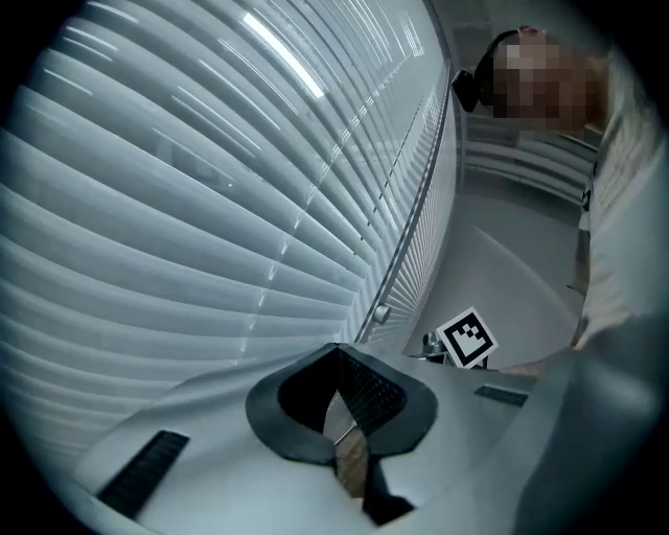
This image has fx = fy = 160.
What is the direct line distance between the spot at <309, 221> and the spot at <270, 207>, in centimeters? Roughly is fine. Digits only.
4
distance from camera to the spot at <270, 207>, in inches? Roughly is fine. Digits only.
4
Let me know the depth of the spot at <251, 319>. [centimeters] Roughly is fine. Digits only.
12
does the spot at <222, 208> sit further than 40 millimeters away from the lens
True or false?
True.
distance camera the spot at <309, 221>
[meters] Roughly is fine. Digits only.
0.14
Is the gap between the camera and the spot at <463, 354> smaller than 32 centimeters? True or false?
True.
